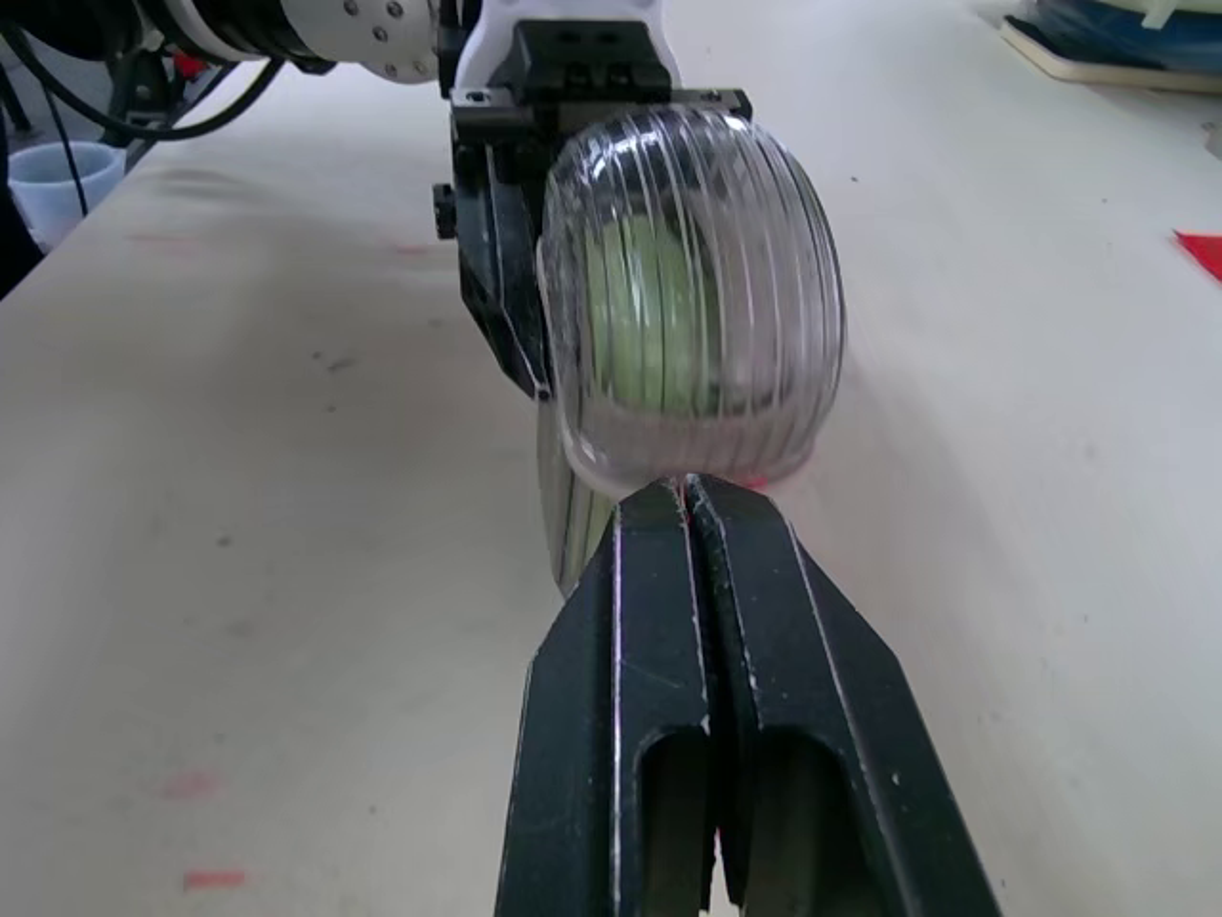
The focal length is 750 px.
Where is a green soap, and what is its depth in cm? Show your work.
Pixel: (655, 316)
Endpoints: (648, 215), (660, 412)
Apparent size = sqrt((660 - 648)**2 + (412 - 215)**2) = 197 px
Real size ~ 3.2 cm
Distance = focal length * real size / apparent size = 750 * 3.2 / 197 = 12.2 cm
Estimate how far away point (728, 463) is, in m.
0.121
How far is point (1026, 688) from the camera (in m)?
0.177
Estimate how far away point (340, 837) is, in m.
0.144
